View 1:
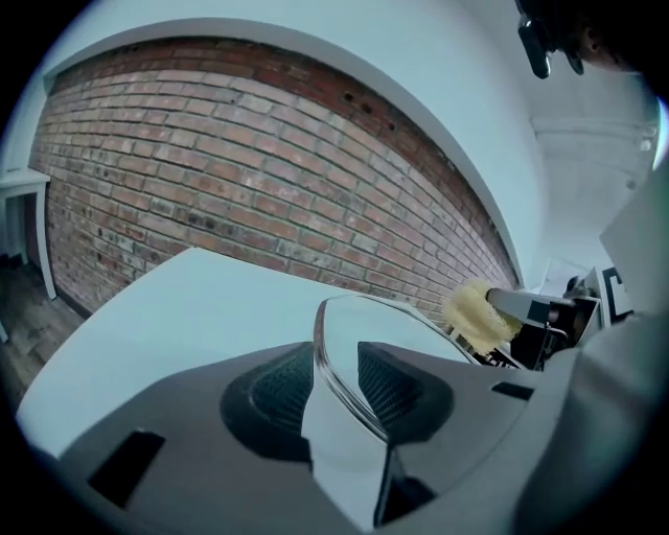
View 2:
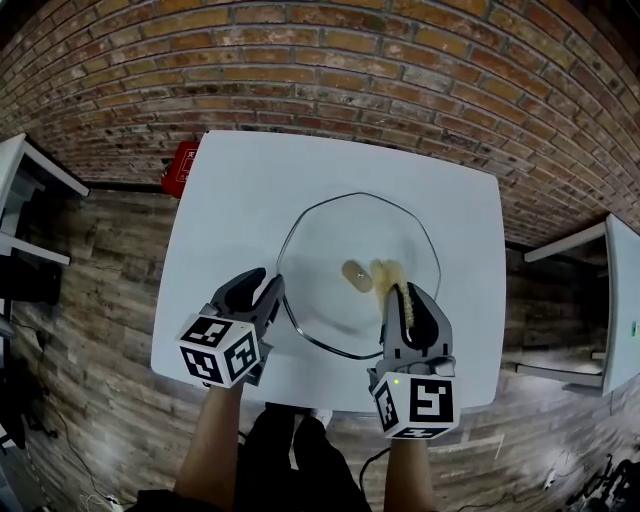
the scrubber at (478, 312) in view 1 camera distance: 149 mm
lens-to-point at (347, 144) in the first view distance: 452 mm
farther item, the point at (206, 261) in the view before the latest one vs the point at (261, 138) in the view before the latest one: The point at (261, 138) in the view before the latest one
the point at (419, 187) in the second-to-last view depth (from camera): 587 mm
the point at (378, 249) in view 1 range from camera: 627 mm
